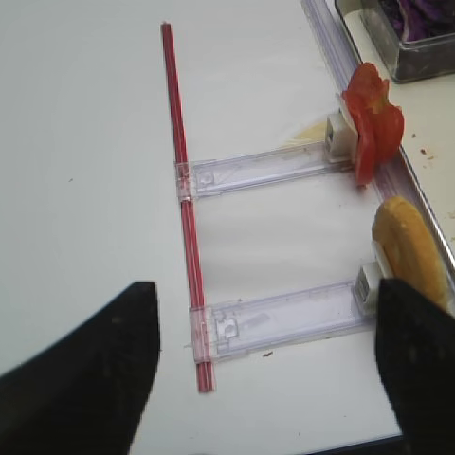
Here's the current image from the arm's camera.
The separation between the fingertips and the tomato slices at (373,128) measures 279 millimeters.
